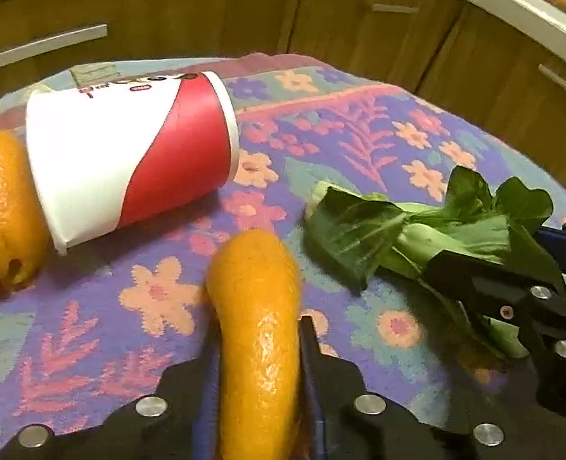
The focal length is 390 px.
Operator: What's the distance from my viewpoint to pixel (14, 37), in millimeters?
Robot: 197 millimeters
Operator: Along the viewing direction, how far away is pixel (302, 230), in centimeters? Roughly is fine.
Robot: 17 centimeters
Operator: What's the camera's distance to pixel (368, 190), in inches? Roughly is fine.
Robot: 8 inches
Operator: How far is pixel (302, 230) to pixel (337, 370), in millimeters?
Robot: 84 millimeters
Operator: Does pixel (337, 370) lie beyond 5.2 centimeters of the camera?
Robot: Yes
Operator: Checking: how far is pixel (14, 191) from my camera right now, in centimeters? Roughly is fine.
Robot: 11 centimeters
